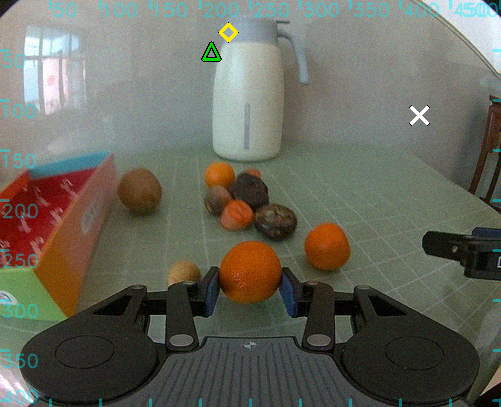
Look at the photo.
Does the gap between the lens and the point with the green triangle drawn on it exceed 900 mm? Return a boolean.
False
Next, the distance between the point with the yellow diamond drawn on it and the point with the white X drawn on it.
624 mm
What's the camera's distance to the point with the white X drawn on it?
546 mm
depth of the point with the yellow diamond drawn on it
296 mm
